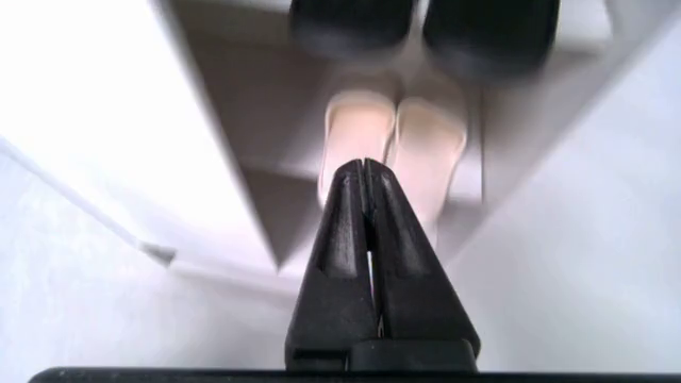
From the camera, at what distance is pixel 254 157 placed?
1.524 feet

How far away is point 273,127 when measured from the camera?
0.484 m

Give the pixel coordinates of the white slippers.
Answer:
[396,134]

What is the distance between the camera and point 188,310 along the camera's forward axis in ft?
2.326

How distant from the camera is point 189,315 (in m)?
0.708

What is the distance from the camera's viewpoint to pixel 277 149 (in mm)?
466

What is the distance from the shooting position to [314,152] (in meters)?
0.450

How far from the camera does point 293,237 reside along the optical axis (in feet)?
2.089
